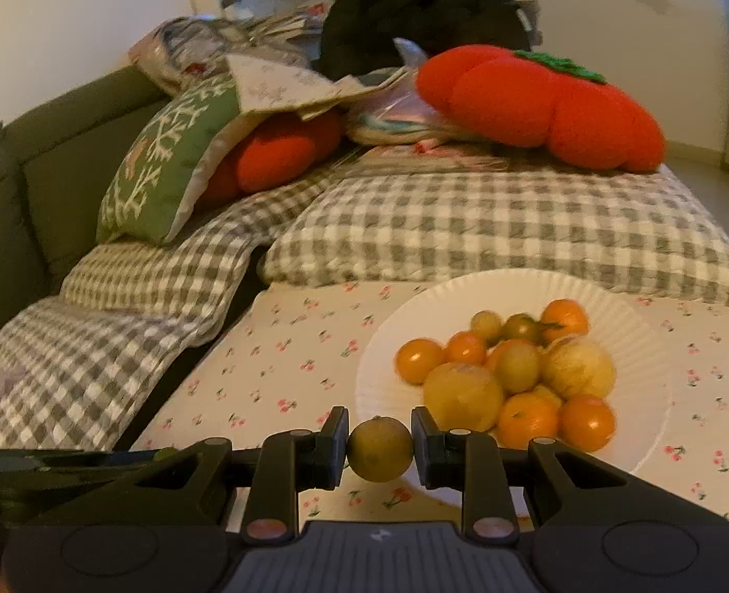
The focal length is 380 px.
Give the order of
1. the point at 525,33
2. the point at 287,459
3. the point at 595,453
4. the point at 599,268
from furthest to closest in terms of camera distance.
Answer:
1. the point at 525,33
2. the point at 599,268
3. the point at 595,453
4. the point at 287,459

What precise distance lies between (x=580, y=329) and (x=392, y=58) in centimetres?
102.5

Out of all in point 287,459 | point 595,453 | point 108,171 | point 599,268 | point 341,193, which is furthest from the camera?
point 108,171

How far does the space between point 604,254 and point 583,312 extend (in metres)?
0.114

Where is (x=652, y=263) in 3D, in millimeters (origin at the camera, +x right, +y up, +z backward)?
(273, 37, -290)

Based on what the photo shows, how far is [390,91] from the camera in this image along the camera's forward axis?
574mm

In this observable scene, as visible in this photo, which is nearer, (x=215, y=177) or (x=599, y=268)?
(x=599, y=268)

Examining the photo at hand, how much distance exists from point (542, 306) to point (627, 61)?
6.939 feet

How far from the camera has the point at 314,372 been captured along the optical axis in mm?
329

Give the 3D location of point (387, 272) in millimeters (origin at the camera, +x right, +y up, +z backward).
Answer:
(24, 25, -404)

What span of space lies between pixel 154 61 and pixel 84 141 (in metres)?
0.257

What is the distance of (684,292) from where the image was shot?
279 mm

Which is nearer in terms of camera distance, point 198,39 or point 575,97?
point 575,97

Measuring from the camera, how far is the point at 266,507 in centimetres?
6.0

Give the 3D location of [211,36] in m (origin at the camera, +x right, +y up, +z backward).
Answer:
(-0.429, 0.732, -0.832)

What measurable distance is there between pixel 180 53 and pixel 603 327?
3.471 ft

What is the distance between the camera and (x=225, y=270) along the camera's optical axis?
41.2cm

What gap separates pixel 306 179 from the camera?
60.9 cm

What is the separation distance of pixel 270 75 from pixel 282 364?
456 millimetres

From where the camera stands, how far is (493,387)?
0.688ft

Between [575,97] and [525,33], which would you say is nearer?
[575,97]

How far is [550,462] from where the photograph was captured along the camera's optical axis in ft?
0.238

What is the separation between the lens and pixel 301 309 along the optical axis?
41.2 centimetres
